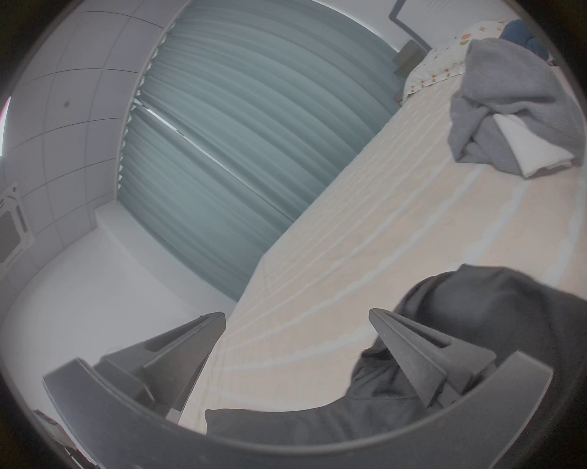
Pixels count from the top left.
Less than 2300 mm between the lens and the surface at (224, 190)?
Yep.

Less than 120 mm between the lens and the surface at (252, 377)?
Nope.

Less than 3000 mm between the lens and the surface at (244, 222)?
Yep.

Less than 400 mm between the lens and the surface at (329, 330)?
Yep.

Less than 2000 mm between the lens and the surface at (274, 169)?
Yep.

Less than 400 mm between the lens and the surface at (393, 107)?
Nope.

